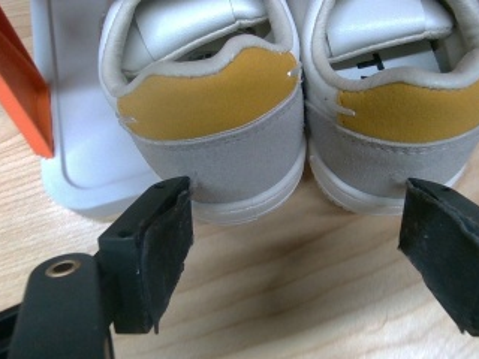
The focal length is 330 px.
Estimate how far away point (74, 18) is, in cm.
17.8
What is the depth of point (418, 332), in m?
0.13
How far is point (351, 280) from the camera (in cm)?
13.6
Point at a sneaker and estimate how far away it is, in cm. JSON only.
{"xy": [201, 71], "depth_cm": 7.5}
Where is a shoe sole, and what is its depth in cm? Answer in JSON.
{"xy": [238, 213], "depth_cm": 11.1}
